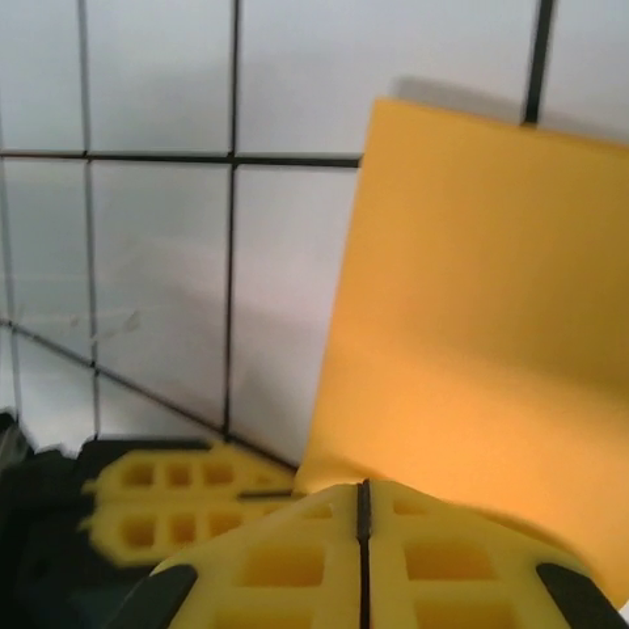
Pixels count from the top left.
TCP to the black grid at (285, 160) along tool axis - 97 millimetres
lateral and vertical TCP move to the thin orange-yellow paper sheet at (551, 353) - 43 millimetres to the right, 13 millimetres up
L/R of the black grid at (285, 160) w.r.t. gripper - Left
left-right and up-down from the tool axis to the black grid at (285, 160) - 24 millimetres to the left, 45 millimetres up
